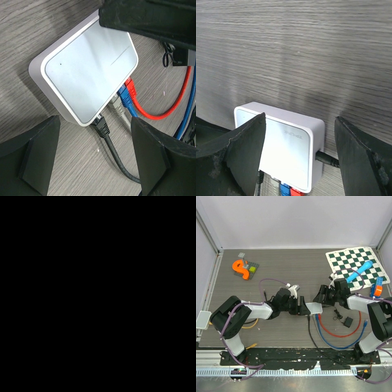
lateral move to align with the thin black lead at 327,159: 2.6 cm to the right
camera range to the thin black lead at 327,159: 15.3 cm
